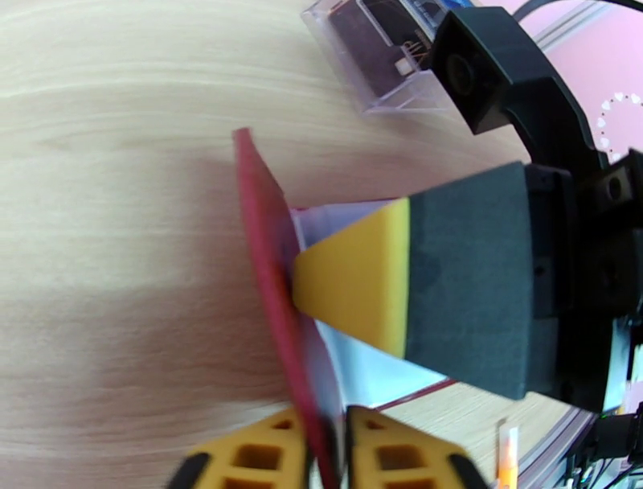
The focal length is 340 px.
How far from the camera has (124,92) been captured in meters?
0.137

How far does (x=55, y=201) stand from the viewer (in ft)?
0.362

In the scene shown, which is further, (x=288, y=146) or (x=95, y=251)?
(x=288, y=146)

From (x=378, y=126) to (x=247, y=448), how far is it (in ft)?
0.644

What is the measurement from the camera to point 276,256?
0.090m

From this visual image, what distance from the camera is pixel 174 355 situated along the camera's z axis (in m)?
0.122

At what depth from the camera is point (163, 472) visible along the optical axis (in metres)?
0.103

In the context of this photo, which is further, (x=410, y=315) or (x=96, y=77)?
(x=96, y=77)

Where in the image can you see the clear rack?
(354,80)

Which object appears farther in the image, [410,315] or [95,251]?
[95,251]

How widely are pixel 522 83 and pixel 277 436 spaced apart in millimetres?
131

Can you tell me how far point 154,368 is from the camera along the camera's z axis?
11.6 centimetres

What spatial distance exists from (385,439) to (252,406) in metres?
0.079

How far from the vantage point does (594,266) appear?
0.217 feet

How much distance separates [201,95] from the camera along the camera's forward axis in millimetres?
157

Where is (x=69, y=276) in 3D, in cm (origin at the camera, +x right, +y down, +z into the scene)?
(-10.5, 1.1, 10.8)

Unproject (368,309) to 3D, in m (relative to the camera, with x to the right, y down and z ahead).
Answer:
(0.010, 0.013, 0.072)
